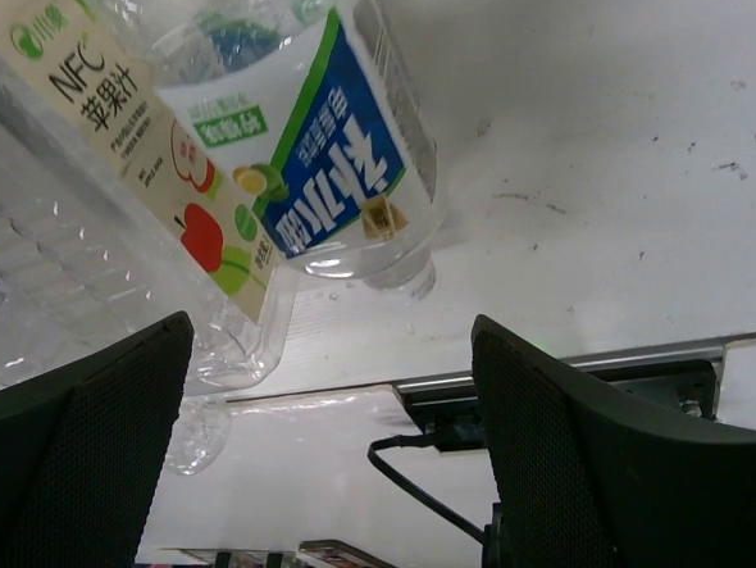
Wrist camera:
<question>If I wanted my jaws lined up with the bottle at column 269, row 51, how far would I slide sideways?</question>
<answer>1.4 centimetres left</answer>
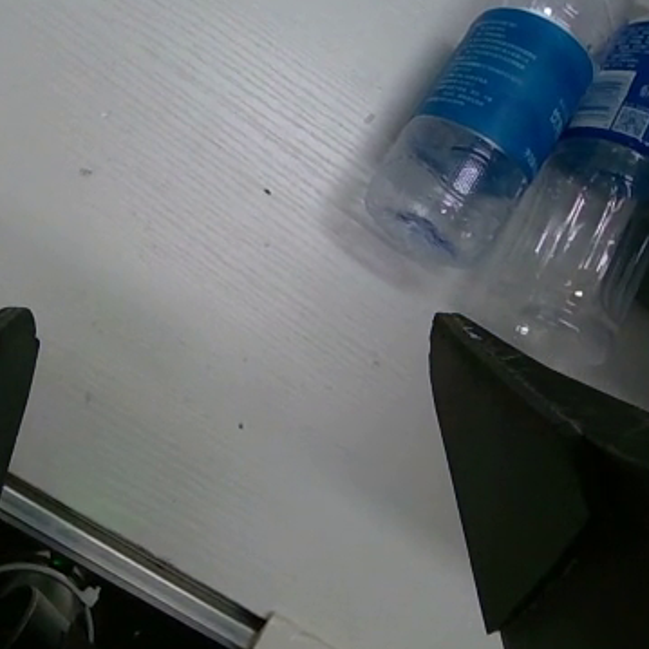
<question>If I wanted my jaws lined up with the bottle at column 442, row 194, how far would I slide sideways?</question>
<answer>8.5 centimetres right</answer>
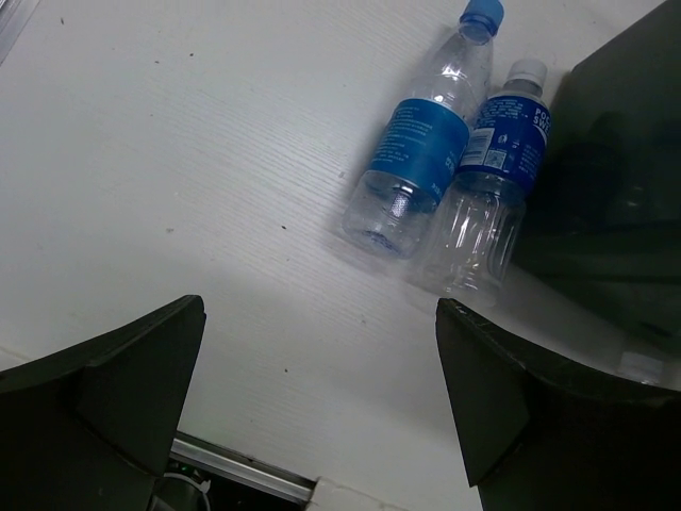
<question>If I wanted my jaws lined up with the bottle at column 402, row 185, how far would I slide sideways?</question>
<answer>5.4 centimetres right</answer>
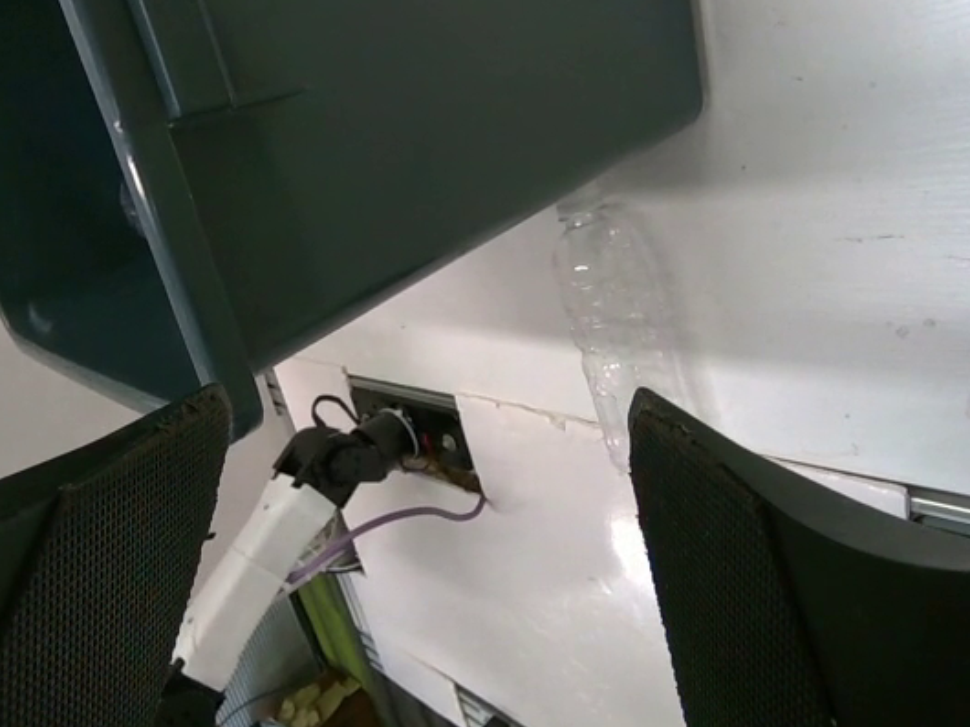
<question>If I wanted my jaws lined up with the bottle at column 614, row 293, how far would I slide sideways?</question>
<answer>11.3 centimetres right</answer>
